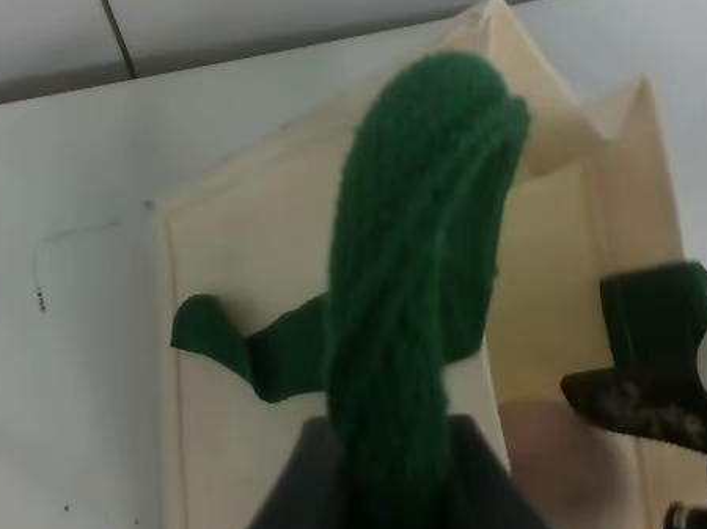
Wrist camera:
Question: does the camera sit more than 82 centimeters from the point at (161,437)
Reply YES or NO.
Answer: NO

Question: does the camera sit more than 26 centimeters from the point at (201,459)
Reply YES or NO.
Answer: YES

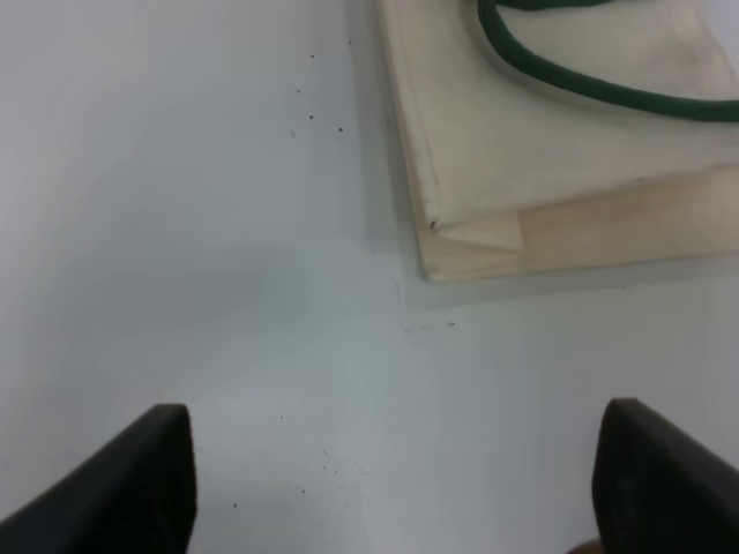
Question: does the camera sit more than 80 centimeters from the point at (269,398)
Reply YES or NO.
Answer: NO

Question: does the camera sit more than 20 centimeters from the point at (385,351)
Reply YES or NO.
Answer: YES

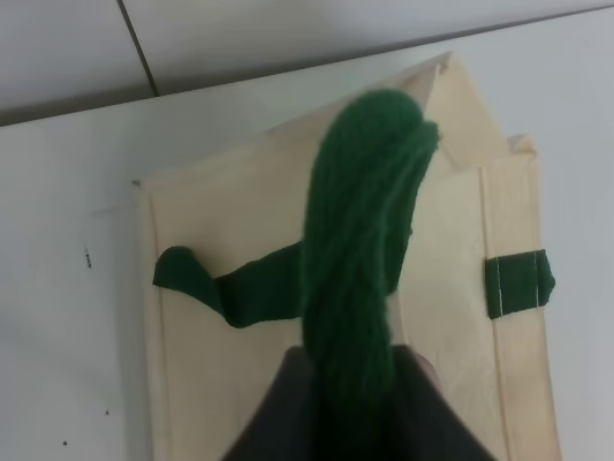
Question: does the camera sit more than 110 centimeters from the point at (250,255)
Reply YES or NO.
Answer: NO

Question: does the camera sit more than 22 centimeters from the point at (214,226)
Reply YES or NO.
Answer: YES

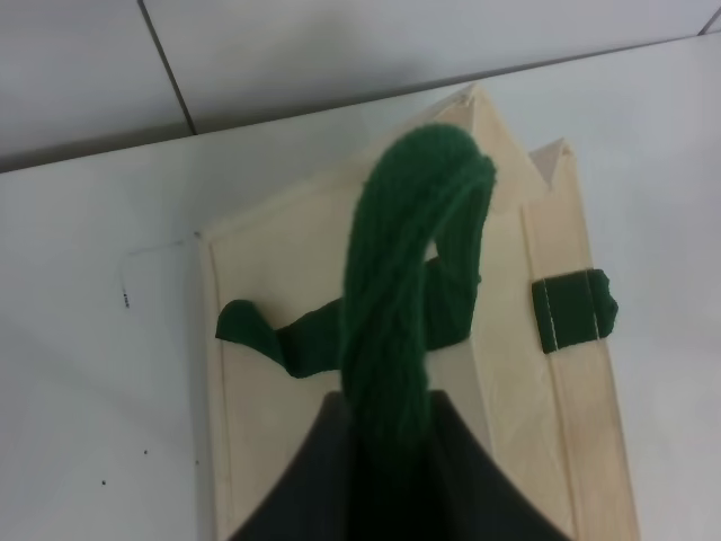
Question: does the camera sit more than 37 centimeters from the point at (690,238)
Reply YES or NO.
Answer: YES

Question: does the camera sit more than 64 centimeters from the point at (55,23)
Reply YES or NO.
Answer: NO

